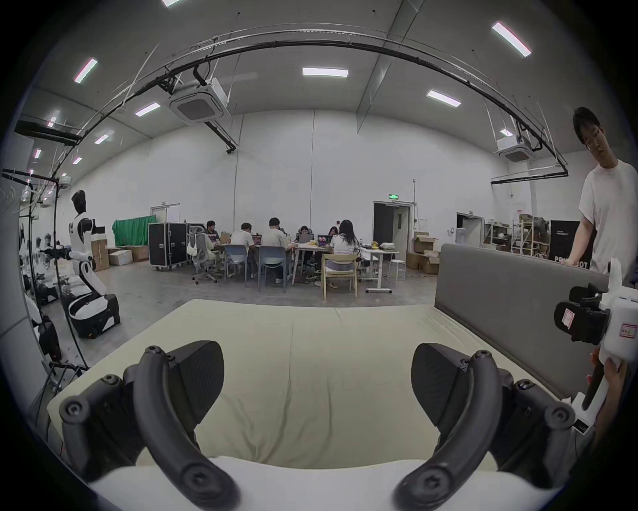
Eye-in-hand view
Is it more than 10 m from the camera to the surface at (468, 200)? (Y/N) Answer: N
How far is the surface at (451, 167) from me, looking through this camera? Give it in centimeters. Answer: 579.5 cm.
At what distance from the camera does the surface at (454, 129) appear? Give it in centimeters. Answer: 501.8 cm or so.
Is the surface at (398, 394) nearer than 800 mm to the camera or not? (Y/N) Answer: Y
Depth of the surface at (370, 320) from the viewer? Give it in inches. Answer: 45.0 in or so.
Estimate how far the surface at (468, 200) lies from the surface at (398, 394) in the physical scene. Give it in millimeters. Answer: I get 8555 mm.
